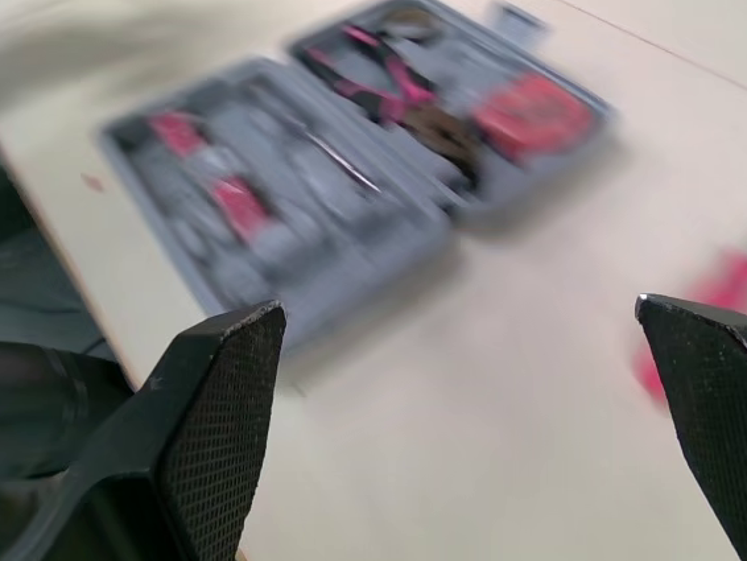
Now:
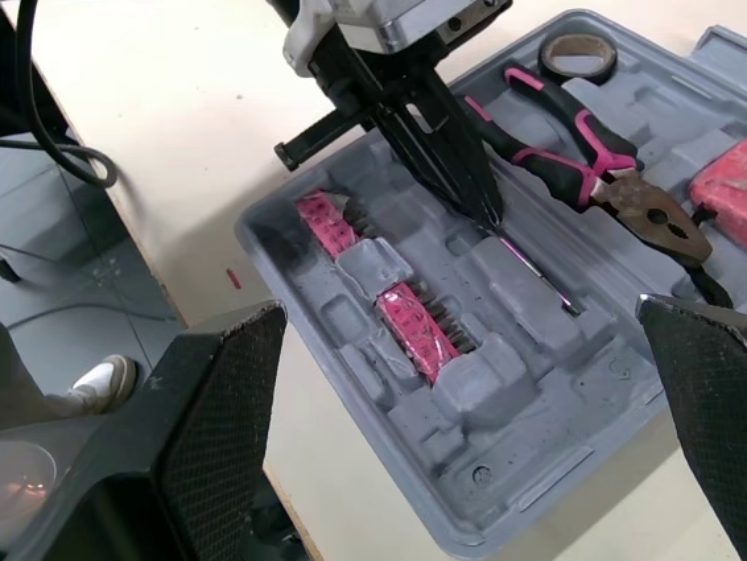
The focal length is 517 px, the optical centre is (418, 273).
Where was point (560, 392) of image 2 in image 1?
[349, 252]
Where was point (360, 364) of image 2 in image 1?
[190, 234]
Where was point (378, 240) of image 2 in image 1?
[221, 148]
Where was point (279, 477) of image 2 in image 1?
[111, 329]
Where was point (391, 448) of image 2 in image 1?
[205, 291]
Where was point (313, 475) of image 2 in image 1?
[141, 326]
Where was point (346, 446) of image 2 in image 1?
[173, 303]
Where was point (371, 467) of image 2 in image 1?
[192, 317]
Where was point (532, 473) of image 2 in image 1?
[317, 306]
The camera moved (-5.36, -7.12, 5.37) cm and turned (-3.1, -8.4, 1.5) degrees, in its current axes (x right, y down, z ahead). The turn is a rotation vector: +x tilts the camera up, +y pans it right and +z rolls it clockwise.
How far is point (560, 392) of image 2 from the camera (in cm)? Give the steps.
In image 1: (349, 252)
Lens distortion: small
With the camera's turn undone = (349, 252) rotated by (3.1, 8.4, -1.5) degrees = (424, 225)
Shift in y = 225 - 392 = -167 px
Pixels from centre = 225 - 273 = -48 px
Depth = (focal length * move down - pixels from centre * move ahead) / shift = (517 * (-7.12) - (-48) * 5.37) / (-167) = (-3681.04 - (-257.76)) / (-167) = -3423.28 / (-167) = 20.5 cm
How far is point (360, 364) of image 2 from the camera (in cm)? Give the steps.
In image 1: (190, 234)
Lens distortion: small
With the camera's turn undone = (190, 234) rotated by (3.1, 8.4, -1.5) degrees = (273, 213)
Shift in y = 213 - 364 = -151 px
Pixels from centre = 213 - 273 = -60 px
Depth = (focal length * move down - pixels from centre * move ahead) / shift = (517 * (-7.12) - (-60) * 5.37) / (-151) = (-3681.04 - (-322.2)) / (-151) = -3358.84 / (-151) = 22.2 cm
